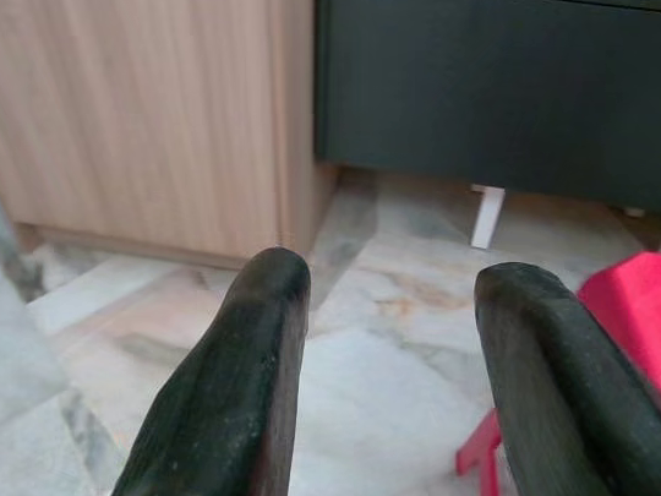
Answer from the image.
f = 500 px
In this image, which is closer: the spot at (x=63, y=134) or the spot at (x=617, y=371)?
The spot at (x=617, y=371)
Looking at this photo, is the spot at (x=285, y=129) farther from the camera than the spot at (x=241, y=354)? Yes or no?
Yes
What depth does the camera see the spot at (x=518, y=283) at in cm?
About 8.9 cm
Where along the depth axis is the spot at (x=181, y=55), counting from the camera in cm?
About 70.2 cm
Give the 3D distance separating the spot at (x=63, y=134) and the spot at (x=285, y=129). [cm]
About 37.7 cm
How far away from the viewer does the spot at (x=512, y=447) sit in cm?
About 8.4 cm
